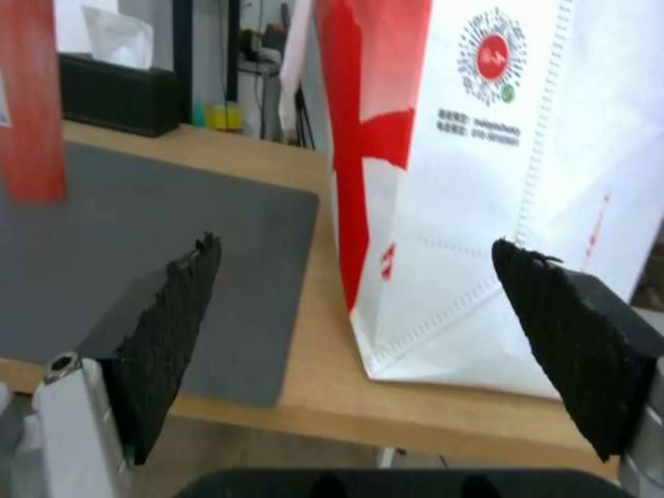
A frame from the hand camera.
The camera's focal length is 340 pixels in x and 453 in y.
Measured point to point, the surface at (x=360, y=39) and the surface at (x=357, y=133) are 51 mm apart.
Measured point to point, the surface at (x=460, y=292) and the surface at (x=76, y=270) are 350 mm apart.
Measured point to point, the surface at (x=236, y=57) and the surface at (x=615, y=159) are 1453 mm apart.
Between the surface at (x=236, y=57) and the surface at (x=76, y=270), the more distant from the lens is the surface at (x=236, y=57).
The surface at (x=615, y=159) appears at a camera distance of 229 mm.
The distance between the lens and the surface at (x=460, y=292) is 256 mm.
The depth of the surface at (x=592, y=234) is 243 mm.
